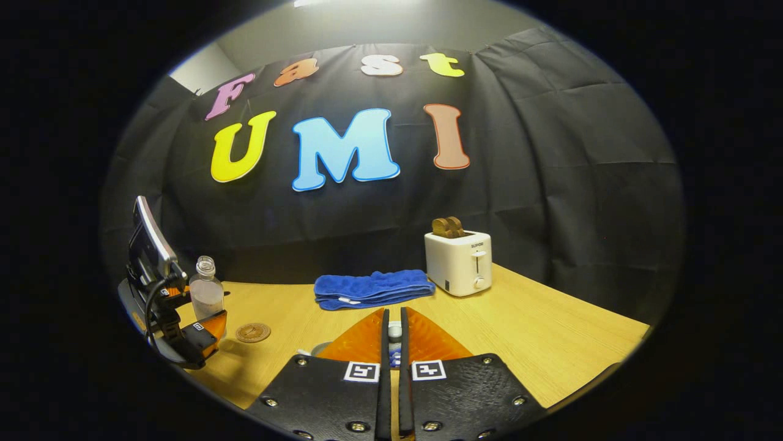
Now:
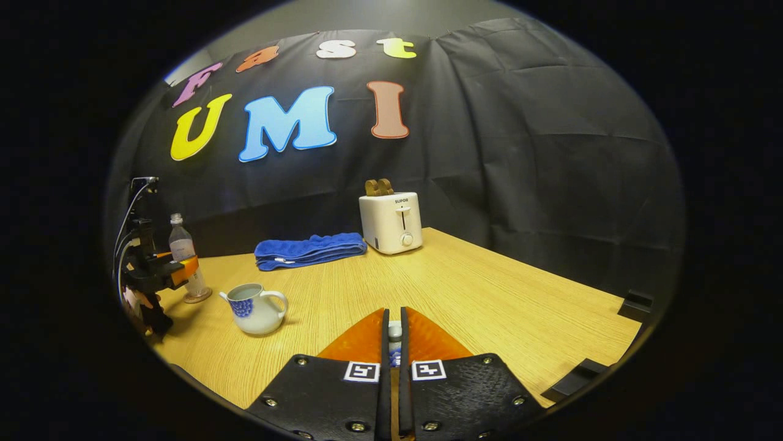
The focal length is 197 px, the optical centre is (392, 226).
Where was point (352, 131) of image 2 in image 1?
[413, 161]
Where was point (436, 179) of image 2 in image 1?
[498, 213]
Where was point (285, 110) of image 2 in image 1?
[340, 135]
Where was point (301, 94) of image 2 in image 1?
[355, 117]
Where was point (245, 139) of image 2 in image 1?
[298, 166]
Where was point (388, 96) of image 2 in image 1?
[446, 121]
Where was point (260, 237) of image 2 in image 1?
[319, 272]
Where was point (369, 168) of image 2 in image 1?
[433, 202]
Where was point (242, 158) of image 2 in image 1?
[296, 187]
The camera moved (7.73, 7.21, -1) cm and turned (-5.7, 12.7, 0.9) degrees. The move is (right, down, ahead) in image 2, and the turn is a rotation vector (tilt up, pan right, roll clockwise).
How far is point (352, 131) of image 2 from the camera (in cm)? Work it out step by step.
In image 1: (413, 161)
Lens distortion: too large to triangulate
Depth ~ 63.8 cm
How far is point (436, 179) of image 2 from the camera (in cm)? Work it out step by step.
In image 1: (498, 213)
Lens distortion: too large to triangulate
Depth ~ 76.4 cm
